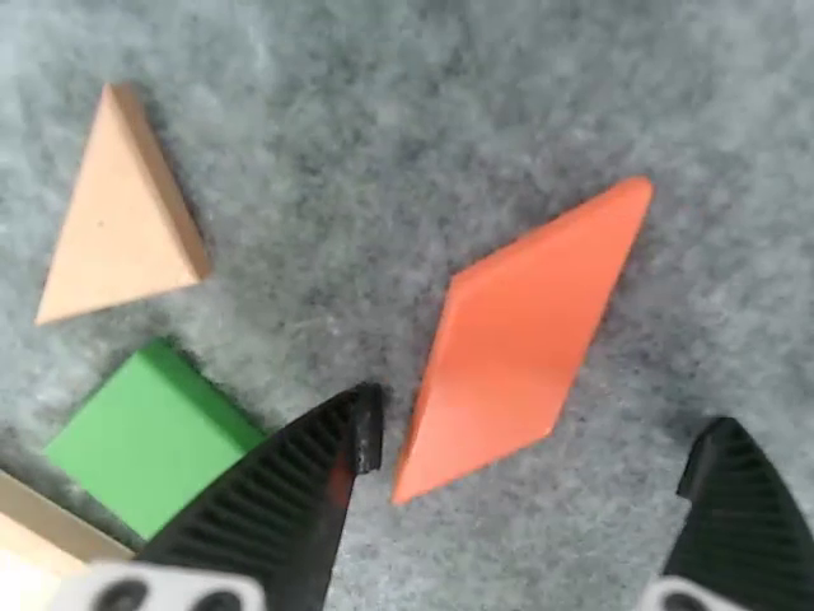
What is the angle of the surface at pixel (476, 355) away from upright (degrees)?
86
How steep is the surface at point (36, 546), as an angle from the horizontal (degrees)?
4
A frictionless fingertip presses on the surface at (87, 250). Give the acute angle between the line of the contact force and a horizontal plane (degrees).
89
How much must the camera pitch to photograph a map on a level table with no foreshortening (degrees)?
24
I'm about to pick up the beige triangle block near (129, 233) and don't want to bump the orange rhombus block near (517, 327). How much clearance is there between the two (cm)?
4
